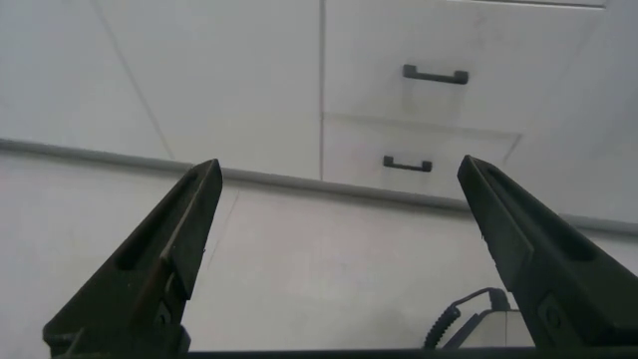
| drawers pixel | (x=478, y=39) |
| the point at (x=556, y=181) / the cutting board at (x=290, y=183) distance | Not found |
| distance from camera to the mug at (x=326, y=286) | No mug visible |
